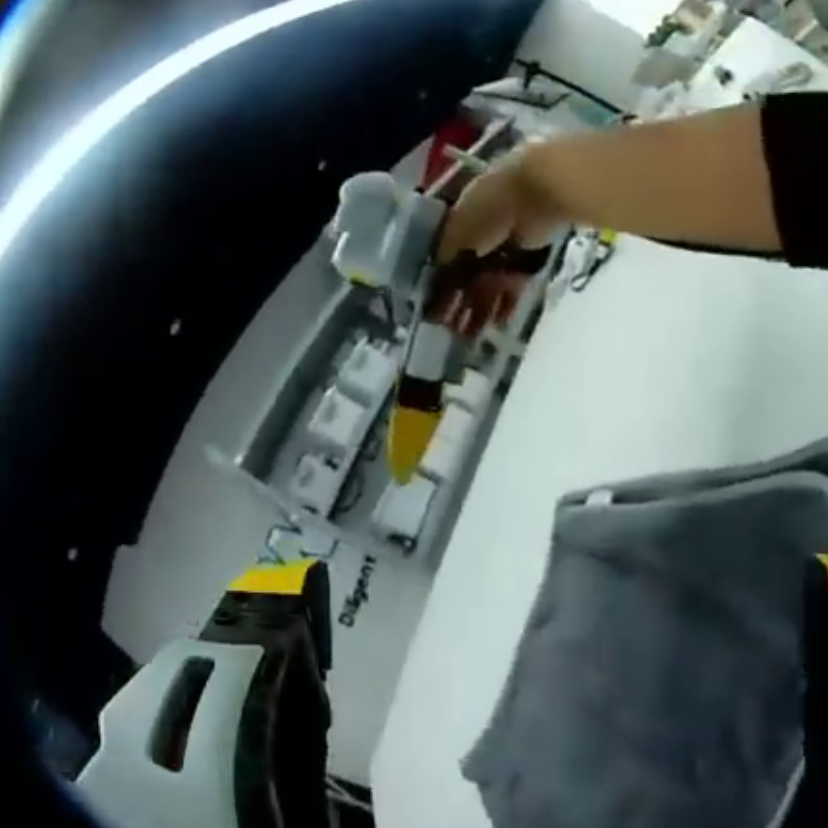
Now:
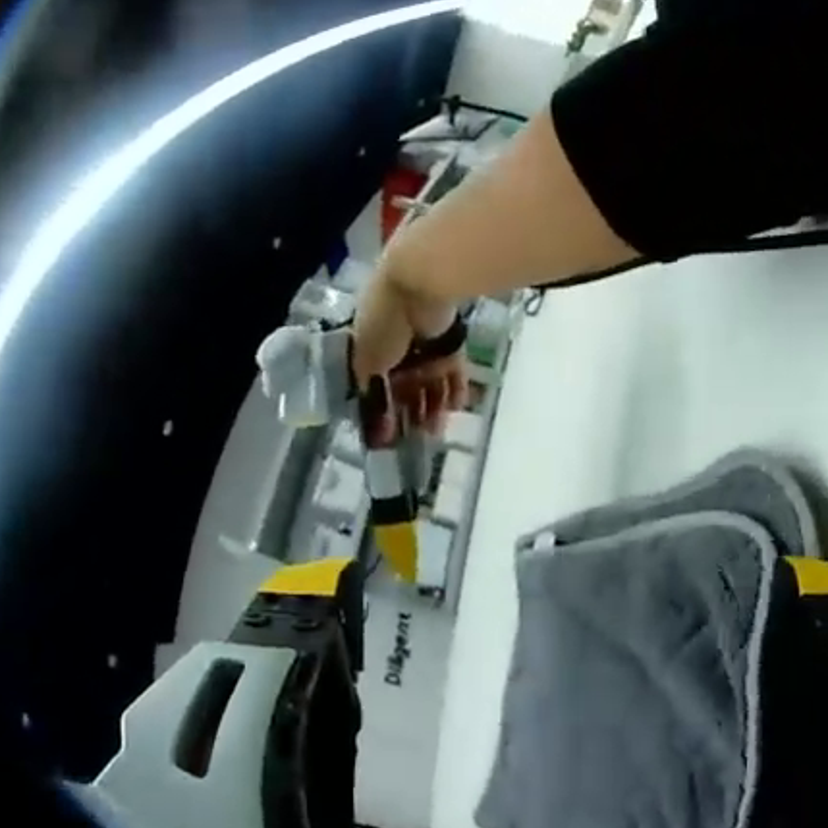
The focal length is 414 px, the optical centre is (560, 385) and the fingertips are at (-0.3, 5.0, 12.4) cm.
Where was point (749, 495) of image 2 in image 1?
out of view
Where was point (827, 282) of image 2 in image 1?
out of view
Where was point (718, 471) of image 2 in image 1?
[804, 453]
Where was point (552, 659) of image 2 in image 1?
[594, 611]
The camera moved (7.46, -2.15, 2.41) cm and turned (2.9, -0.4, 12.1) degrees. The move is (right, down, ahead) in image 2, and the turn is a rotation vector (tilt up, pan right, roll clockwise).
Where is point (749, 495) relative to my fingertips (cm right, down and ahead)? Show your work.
In image 1: out of view, so can't triangulate
Depth by eye ≈ 14.6 cm
Right of the camera ≈ 7.4 cm
Down from the camera ≈ 4.3 cm
Offset = (right, down, depth) - fingertips = (7.4, 4.3, 14.6) - (-0.3, 5.0, 12.4) = (7.7, -0.7, 2.2) cm
Would closing now pinch that exact spot? no
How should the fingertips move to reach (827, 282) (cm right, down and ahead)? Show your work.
In image 1: out of view, so can't triangulate
Depth by eye ≈ 14.6 cm
Right of the camera ≈ 11.4 cm
Down from the camera ≈ -4.4 cm
Offset = (right, down, depth) - fingertips = (11.4, -4.4, 14.6) - (-0.3, 5.0, 12.4) = (11.7, -9.4, 2.2) cm
Would closing now pinch that exact spot? no
